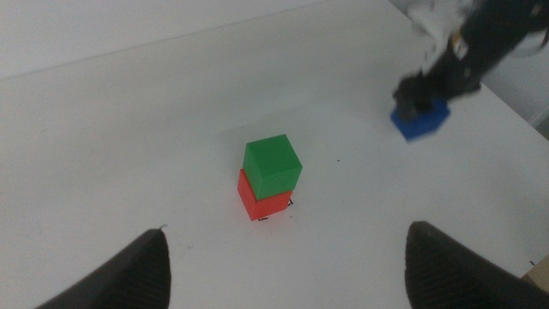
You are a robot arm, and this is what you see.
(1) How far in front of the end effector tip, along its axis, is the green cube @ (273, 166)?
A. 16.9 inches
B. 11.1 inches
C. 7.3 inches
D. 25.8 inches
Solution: B
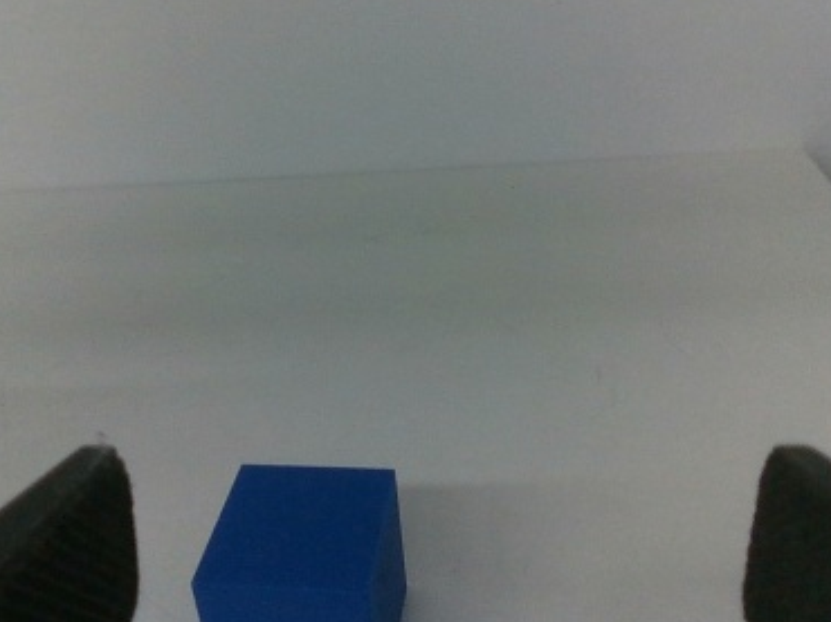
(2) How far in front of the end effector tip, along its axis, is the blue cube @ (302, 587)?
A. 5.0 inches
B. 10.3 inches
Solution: A
